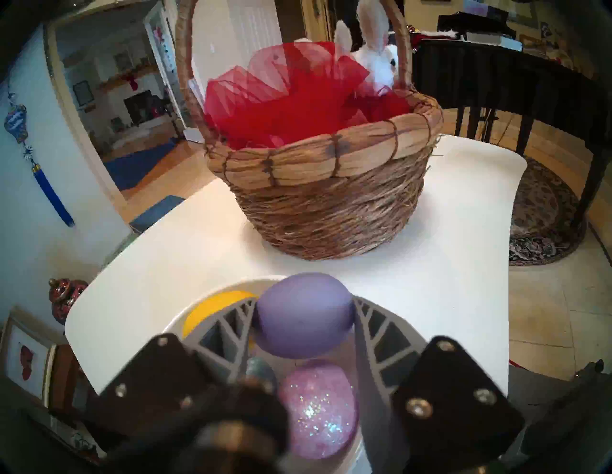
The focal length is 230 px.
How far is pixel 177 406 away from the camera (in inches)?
1.91

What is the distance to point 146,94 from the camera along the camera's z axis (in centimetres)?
388.0

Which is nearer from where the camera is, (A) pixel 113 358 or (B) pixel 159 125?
(A) pixel 113 358

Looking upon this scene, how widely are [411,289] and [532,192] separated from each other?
2.036 meters

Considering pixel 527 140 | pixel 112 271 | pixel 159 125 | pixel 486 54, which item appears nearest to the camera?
pixel 112 271

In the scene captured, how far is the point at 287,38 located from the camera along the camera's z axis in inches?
140.77

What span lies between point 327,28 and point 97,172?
4217 millimetres

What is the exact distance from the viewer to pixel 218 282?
0.786 feet

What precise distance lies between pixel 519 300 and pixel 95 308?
1.415m

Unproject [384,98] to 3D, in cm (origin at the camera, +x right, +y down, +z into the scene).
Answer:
(8.7, -15.6, 24.5)

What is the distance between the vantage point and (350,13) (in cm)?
340.2

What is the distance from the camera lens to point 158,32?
2341 millimetres

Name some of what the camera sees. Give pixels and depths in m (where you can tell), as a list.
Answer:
- small bluish-grey egg (260,370): 0.124 m
- matte lavender plastic egg (304,315): 0.103 m
- glittery pink egg (319,411): 0.095 m
- yellow egg (211,308)

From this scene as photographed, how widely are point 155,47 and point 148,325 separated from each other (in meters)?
4.103

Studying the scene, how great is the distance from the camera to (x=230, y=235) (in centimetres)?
29.5

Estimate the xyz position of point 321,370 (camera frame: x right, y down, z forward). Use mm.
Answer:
(8, 66, 111)

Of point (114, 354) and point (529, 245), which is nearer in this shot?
point (114, 354)

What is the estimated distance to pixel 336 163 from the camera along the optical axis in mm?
147
